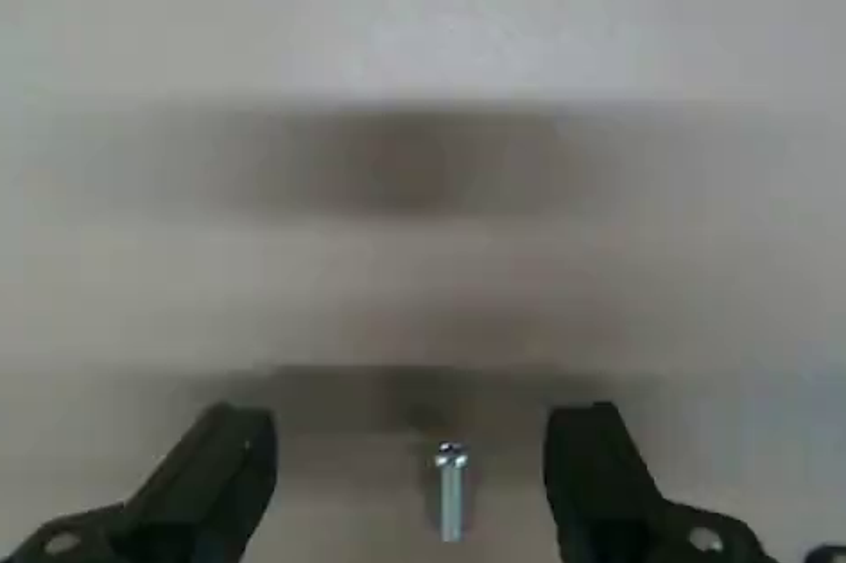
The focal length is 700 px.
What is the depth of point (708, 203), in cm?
18.6
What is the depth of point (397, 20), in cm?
18.0
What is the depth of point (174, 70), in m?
0.181
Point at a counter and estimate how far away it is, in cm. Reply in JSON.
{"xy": [420, 2], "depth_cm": 17.9}
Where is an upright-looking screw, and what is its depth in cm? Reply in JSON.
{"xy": [450, 493], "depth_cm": 19.5}
